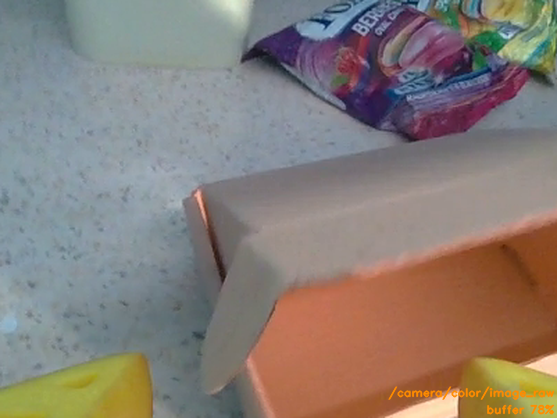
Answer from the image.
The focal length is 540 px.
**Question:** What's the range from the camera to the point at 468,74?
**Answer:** 33.9 centimeters

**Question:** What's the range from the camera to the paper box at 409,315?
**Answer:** 24.1 centimeters

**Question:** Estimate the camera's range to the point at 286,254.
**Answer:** 11.1 centimeters

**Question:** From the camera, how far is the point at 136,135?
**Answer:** 30.6 centimeters

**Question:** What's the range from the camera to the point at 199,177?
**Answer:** 28.9 centimeters

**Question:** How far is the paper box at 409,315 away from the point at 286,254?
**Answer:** 14.6 centimeters

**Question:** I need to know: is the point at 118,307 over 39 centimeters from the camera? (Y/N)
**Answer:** N

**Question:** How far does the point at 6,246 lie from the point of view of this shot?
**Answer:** 24.1 centimeters

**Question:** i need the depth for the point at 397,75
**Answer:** 34.8 centimeters

